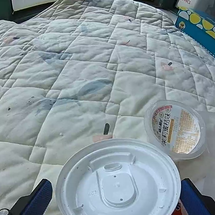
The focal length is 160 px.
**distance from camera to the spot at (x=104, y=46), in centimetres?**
26.3

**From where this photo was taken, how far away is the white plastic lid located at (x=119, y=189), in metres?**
0.098

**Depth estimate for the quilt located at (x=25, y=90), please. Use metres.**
0.184

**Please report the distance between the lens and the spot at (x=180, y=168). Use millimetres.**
148

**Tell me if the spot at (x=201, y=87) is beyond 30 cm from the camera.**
nope

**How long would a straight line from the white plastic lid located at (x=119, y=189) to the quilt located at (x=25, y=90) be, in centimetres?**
16.4

